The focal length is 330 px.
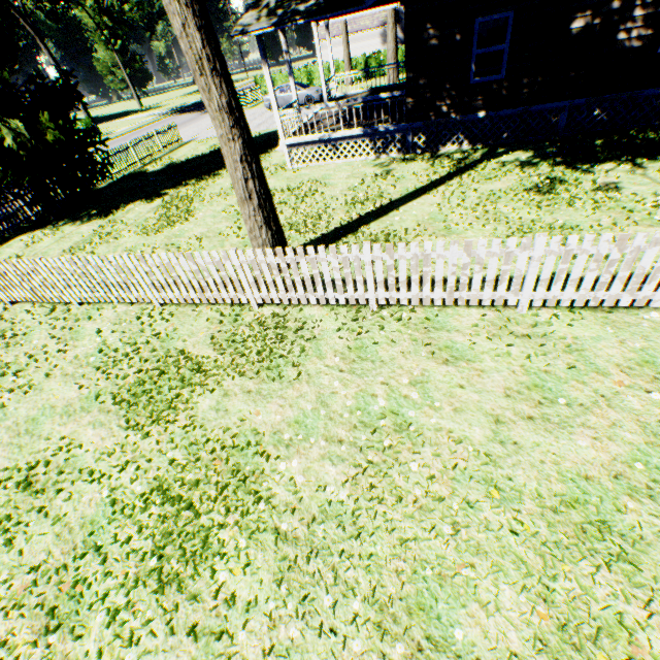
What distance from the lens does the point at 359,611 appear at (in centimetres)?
309

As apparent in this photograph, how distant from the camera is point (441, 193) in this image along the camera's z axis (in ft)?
31.4

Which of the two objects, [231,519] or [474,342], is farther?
[474,342]

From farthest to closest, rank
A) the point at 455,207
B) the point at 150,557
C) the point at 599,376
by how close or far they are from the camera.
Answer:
the point at 455,207 > the point at 599,376 > the point at 150,557

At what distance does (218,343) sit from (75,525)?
3269 mm

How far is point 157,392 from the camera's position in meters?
5.59

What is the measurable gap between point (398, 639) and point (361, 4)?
14.2 m

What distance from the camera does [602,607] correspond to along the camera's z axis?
2811 millimetres

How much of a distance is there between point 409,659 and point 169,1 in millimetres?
8464

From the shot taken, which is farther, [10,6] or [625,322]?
[10,6]

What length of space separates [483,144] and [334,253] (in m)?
10.1

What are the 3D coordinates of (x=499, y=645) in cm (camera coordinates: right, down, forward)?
(143, 265, 278)

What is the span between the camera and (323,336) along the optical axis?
19.6 feet

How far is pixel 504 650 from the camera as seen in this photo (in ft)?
9.02

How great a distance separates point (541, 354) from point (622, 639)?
3136 millimetres

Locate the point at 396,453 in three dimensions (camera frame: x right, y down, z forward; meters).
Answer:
(0.84, 1.55, 4.14)

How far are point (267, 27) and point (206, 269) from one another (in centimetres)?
953

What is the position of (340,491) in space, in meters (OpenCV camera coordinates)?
(0.13, 1.92, 3.92)

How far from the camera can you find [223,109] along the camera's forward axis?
5.78m

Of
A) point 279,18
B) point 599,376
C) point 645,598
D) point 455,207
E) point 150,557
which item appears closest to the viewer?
point 645,598

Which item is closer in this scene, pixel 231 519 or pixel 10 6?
pixel 231 519

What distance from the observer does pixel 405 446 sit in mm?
4195

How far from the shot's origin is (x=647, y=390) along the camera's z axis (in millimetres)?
4188
